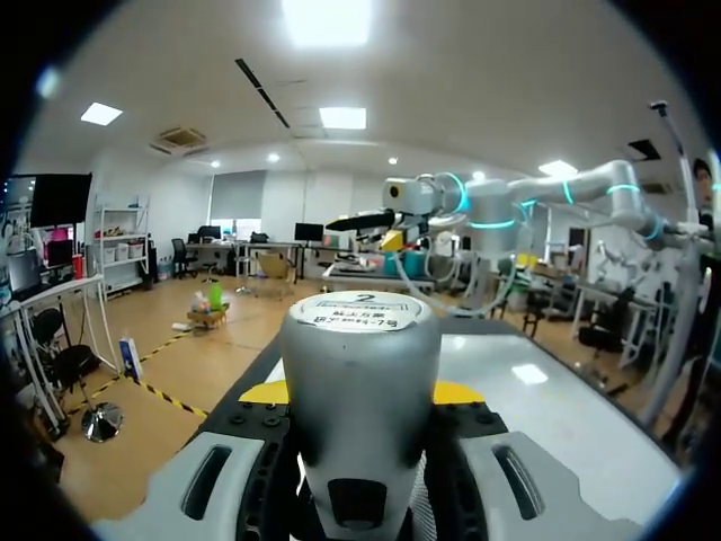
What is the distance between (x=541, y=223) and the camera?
153.63 inches

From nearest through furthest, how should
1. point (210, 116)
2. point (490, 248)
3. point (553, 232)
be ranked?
point (490, 248), point (210, 116), point (553, 232)

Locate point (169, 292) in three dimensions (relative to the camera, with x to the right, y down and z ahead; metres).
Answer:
(-3.258, 0.224, 2.957)

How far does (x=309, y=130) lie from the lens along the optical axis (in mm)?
3043

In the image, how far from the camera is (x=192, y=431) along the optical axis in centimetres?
82.0

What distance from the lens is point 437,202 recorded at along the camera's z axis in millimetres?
448

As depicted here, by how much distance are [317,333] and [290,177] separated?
5.489m

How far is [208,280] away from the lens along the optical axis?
13.377 ft

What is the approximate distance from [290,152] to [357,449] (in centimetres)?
470.8

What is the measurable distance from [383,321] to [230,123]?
3.827 m

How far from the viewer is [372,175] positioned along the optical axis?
192.72 inches

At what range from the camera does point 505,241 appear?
1.448ft

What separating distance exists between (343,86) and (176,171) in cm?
406.0

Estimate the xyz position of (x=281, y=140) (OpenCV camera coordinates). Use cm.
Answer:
(-142.9, -232.1, 333.0)

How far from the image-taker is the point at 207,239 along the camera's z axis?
14.885 feet

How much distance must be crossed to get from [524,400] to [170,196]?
18.679 ft

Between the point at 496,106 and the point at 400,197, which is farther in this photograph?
the point at 496,106

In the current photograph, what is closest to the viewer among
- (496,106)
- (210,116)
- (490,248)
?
(490,248)

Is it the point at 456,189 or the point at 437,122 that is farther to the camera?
the point at 437,122

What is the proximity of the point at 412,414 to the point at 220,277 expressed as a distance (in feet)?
17.520

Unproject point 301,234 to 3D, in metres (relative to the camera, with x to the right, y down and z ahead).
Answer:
(-1.292, -0.872, 4.572)

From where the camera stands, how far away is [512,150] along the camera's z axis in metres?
2.810

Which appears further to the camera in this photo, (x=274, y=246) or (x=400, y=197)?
(x=274, y=246)
